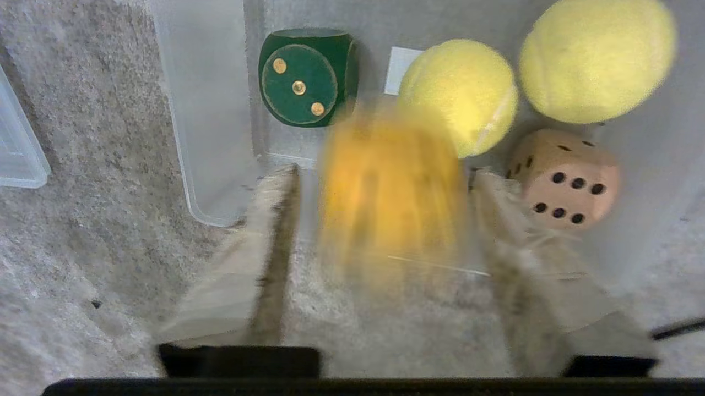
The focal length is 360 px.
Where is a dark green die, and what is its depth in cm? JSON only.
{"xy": [305, 76], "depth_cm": 19.4}
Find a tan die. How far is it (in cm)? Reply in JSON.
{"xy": [562, 179], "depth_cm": 19.6}
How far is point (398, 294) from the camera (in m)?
0.328
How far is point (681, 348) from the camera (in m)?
0.294
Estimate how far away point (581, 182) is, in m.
0.195
